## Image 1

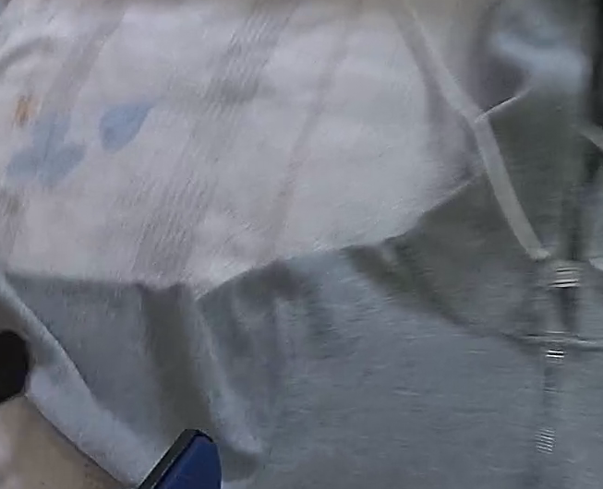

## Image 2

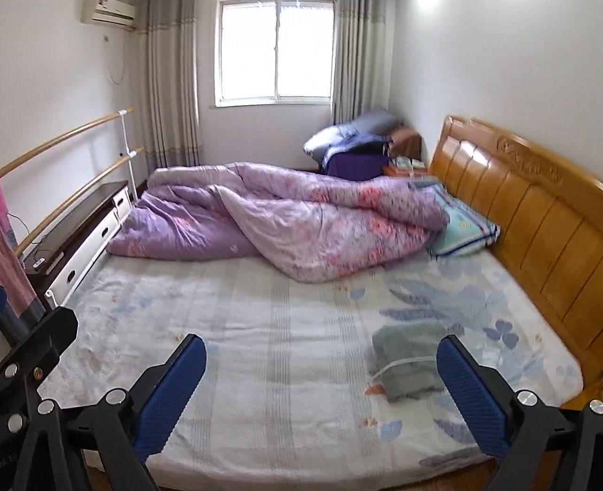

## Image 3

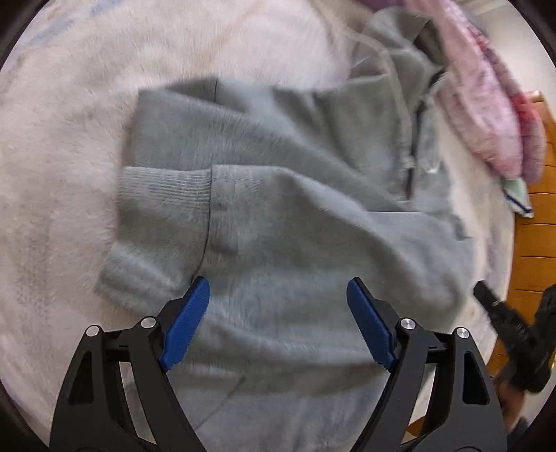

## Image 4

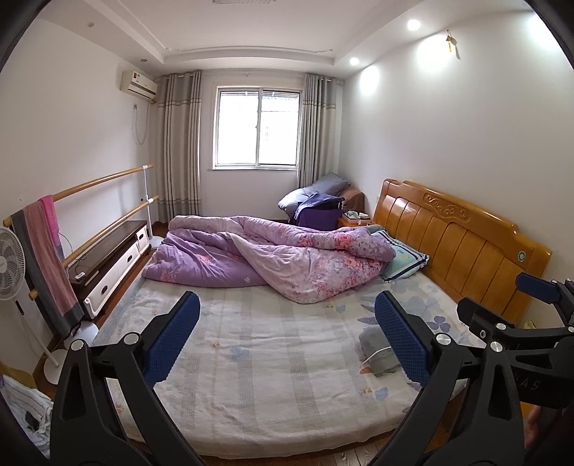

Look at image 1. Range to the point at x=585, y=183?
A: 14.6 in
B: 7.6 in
A

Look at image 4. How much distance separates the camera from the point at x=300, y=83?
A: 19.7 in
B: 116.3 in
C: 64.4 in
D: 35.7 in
B

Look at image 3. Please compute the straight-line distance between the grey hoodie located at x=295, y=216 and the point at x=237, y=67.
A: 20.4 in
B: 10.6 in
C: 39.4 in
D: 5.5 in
D

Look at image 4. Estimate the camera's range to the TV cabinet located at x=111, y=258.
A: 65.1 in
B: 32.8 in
A

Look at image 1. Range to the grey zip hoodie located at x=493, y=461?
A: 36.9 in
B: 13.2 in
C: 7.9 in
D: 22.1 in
B

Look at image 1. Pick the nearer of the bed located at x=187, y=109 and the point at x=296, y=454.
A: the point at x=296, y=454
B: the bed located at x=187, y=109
A

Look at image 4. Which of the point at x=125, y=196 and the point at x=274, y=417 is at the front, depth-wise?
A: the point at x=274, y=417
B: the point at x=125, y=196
A

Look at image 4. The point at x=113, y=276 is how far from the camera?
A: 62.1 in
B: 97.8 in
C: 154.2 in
A

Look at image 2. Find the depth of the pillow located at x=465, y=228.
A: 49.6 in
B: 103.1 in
A

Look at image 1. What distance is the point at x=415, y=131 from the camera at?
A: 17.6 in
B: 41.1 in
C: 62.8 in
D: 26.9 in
A

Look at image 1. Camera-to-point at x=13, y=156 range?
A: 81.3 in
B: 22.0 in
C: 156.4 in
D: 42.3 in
B

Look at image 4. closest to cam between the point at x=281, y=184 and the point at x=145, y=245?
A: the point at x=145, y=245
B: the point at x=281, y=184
A

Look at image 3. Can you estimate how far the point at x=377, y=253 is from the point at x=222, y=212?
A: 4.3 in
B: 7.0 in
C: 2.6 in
A

